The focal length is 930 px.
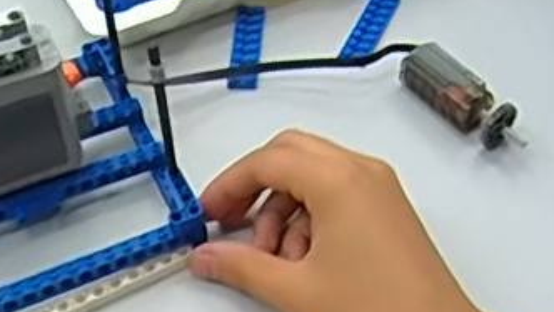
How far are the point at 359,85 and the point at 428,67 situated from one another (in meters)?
0.039

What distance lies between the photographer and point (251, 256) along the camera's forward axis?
397mm

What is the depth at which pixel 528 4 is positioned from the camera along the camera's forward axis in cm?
56.4

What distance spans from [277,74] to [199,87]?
0.042 m

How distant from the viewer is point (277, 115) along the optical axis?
19.06 inches

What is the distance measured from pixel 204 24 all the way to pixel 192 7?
0.050 feet

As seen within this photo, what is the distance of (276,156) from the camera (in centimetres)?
39.6

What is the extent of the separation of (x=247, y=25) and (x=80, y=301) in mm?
191

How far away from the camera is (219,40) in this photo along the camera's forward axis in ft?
1.694

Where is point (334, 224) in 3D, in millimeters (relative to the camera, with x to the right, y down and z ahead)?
(23, 27, 368)

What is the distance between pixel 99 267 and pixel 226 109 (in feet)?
0.384

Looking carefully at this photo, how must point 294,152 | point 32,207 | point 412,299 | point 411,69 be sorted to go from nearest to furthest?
point 412,299
point 294,152
point 32,207
point 411,69

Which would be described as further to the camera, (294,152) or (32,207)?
(32,207)

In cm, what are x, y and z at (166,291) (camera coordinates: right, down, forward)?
(-4.9, 5.9, 41.6)

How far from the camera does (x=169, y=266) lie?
418mm

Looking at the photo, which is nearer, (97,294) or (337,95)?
(97,294)

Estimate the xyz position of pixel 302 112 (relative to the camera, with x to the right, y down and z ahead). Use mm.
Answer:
(14, -23, 487)

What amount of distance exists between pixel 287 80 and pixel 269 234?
0.106 meters

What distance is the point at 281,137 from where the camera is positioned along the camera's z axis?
1.363 ft

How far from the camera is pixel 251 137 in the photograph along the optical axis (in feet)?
1.559

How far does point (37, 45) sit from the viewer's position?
0.389 m

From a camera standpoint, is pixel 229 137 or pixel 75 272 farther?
pixel 229 137

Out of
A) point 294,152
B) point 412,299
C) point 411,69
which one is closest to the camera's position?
point 412,299
